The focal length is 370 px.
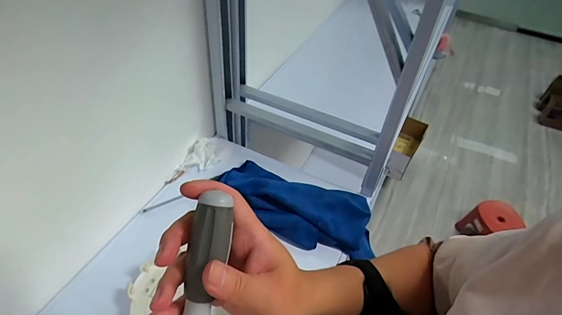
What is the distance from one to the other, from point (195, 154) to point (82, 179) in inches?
9.11

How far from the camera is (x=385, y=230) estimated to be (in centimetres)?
205.4

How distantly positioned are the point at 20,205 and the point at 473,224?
187.6 cm

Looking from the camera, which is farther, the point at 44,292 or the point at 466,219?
the point at 466,219

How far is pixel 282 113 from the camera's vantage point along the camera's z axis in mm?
860

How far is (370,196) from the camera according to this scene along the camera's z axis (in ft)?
2.67

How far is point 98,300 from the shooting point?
614mm

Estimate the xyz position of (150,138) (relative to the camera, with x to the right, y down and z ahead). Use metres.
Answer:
(-0.269, -0.039, 0.753)

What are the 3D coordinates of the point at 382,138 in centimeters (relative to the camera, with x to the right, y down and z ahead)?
(20.3, -3.9, 73.3)

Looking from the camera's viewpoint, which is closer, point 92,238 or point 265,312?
point 265,312

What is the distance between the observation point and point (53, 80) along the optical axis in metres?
0.64

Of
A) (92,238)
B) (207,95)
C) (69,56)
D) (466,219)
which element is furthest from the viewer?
(466,219)

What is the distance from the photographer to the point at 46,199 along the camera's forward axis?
68.5 centimetres

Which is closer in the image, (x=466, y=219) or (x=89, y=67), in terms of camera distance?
(x=89, y=67)

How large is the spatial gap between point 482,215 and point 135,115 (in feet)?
5.66

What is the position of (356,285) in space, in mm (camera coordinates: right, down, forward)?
(75, 128, 365)

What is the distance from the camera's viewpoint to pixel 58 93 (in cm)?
65.1

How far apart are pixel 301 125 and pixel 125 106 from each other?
368 millimetres

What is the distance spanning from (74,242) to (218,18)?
520mm

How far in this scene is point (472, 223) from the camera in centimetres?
183.9

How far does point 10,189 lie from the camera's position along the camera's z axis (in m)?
0.66

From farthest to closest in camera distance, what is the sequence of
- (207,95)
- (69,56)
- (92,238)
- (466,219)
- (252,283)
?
1. (466,219)
2. (207,95)
3. (92,238)
4. (69,56)
5. (252,283)

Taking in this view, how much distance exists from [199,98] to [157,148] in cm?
14.9
